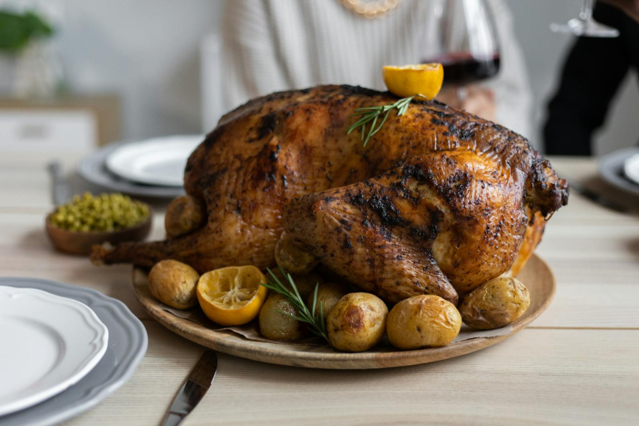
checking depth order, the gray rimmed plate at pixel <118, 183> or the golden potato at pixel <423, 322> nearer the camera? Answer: The golden potato
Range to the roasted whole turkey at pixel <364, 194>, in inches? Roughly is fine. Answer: 31 inches
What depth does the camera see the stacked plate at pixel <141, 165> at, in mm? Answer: 1271 millimetres
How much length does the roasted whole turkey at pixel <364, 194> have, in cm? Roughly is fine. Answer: 41 centimetres
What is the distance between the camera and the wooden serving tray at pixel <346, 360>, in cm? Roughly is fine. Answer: 72 centimetres
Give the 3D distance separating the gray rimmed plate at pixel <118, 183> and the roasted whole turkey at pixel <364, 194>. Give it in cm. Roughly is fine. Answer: 50 centimetres
